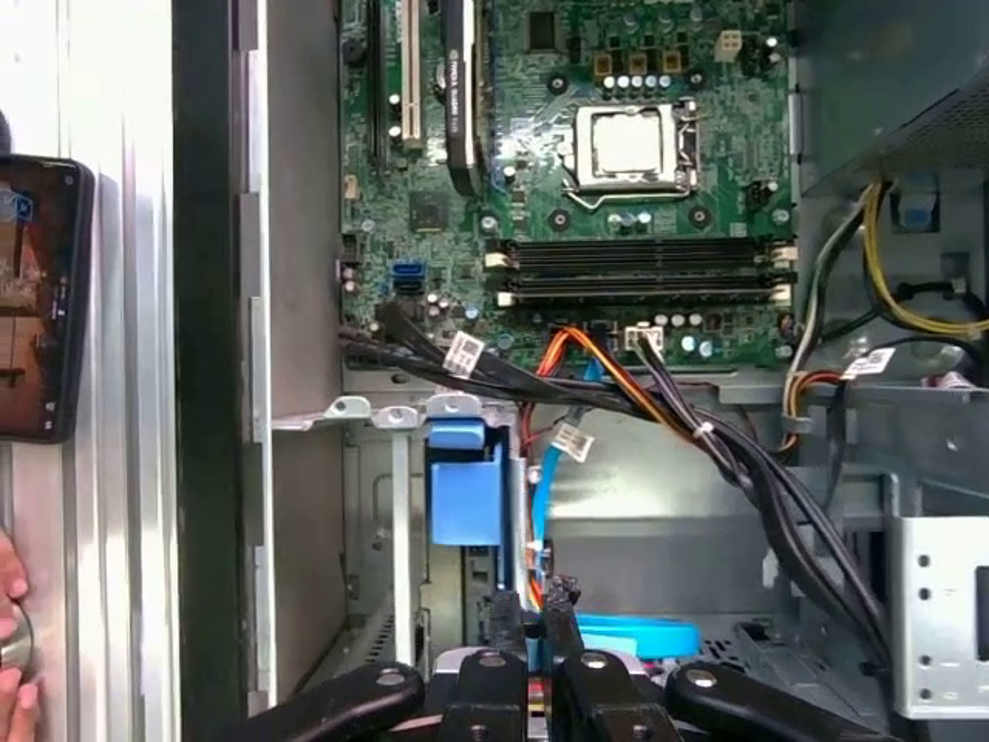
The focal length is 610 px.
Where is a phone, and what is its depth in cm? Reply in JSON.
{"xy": [47, 194], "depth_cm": 35.0}
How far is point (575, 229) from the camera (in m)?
0.331
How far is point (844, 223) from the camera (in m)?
0.317
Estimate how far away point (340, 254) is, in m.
0.326
